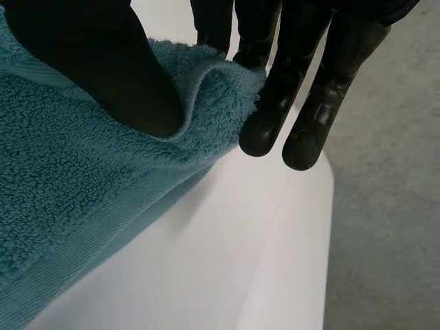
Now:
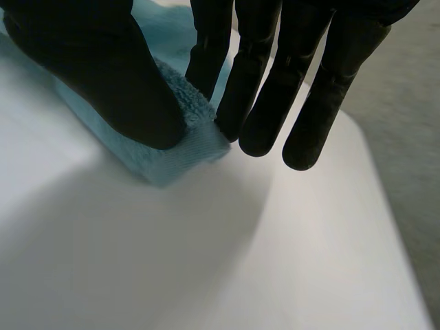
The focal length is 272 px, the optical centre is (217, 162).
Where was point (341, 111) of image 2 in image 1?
[323, 154]
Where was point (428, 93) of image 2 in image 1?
[405, 168]
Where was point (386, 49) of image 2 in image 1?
[386, 114]
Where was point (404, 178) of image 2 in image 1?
[355, 231]
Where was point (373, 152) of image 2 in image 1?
[337, 200]
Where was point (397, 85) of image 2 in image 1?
[382, 151]
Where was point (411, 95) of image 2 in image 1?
[390, 165]
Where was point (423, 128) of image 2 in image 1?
[389, 196]
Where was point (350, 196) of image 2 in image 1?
[295, 273]
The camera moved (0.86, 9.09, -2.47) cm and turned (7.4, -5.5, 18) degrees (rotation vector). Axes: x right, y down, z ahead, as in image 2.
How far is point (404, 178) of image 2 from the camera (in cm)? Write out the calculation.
Same point in image 1: (355, 231)
Lens distortion: small
Corrected for the turn = (355, 231) rotated by (-7.4, 5.5, -18) degrees = (417, 219)
Disparity in y = 219 - 178 = 41 px
Pixels from centre = 219 - 162 = 57 px
Depth = (focal length · move down - pixels from centre · move ahead) / disparity = (272 · 9.09 - 57 · (-2.47)) / 41 = (2472.48 - (-140.79)) / 41 = 2613.27 / 41 = 63.7 cm
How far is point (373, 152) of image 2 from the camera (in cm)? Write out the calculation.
Same point in image 1: (337, 200)
Lens distortion: small
Corrected for the turn = (337, 200) rotated by (-7.4, 5.5, -18) degrees = (384, 193)
Disparity in y = 193 - 152 = 41 px
Pixels from centre = 193 - 162 = 31 px
Depth = (focal length · move down - pixels from centre · move ahead) / disparity = (272 · 9.09 - 31 · (-2.47)) / 41 = (2472.48 - (-76.57)) / 41 = 2549.05 / 41 = 62.2 cm
